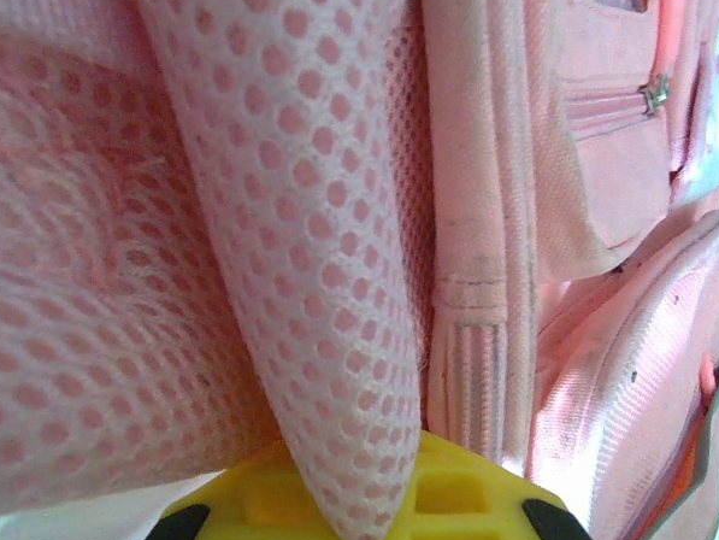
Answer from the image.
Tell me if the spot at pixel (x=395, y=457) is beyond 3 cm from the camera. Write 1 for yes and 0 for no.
1

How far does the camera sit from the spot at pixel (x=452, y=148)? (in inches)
The depth is 3.4 in.

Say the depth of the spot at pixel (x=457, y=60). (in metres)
Somewhere near 0.082 m.

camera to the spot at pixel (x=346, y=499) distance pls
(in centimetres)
I'd say 5.9 cm.

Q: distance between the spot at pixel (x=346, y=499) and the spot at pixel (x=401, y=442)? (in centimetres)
Somewhere around 1.0 cm.

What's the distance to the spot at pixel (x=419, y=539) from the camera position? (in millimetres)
The camera is 58 mm from the spot at pixel (x=419, y=539).

